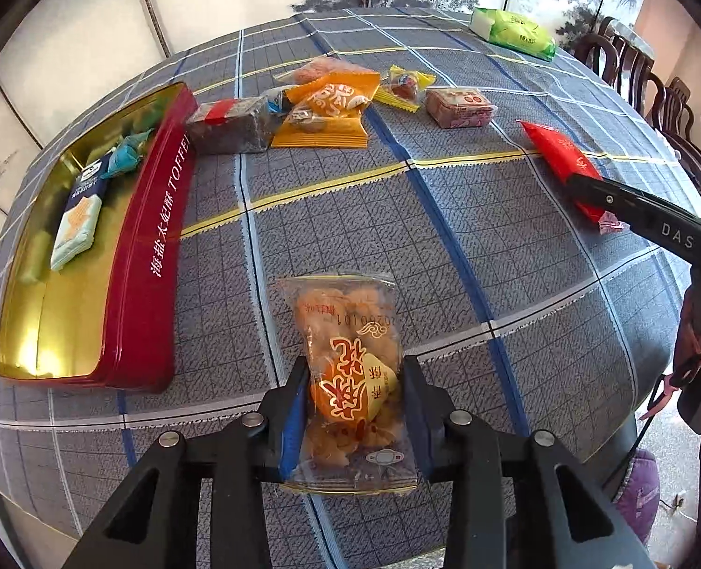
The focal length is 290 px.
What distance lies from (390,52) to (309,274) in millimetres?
300

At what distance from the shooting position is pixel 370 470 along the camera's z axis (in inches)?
4.11

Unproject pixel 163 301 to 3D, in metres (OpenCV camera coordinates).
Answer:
(-0.100, 0.008, 0.131)

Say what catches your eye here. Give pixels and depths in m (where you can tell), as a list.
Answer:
- dark block [231, 126]: 0.163 m
- pink box [459, 107]: 0.171 m
- green pack [512, 33]
- orange pack [328, 110]: 0.169 m
- yellow candy [405, 84]: 0.185 m

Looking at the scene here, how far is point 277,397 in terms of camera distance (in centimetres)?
8.8

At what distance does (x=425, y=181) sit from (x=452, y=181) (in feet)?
0.06

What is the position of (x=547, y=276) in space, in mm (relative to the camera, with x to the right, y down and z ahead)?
(116, -6, 141)

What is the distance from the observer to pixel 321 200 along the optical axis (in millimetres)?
164

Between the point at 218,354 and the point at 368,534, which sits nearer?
the point at 368,534

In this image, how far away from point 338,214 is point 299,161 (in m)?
0.05

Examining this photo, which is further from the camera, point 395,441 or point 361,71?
point 361,71

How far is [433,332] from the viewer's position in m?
0.13

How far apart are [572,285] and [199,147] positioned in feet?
0.91

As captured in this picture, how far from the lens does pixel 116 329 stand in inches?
3.53

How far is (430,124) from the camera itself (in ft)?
0.64

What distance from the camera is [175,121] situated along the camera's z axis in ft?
0.49

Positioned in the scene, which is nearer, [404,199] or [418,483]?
[418,483]

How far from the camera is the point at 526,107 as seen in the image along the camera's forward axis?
0.699ft
